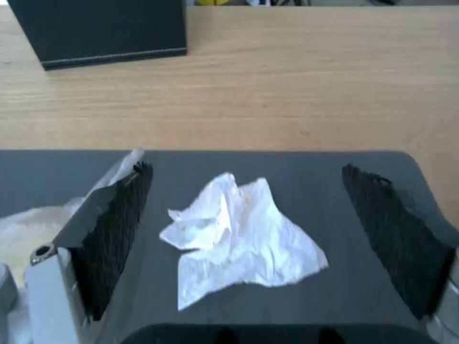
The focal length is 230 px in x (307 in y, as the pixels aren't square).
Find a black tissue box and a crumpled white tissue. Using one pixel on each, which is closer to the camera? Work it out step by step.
Black tissue box: pixel (100, 28), depth ≈ 29.9 cm
Crumpled white tissue: pixel (238, 234), depth ≈ 17.0 cm
Comparison: 17.0 < 29.9
Closer: crumpled white tissue
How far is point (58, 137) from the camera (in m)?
0.259
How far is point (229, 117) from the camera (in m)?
0.278
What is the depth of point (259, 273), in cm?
17.7
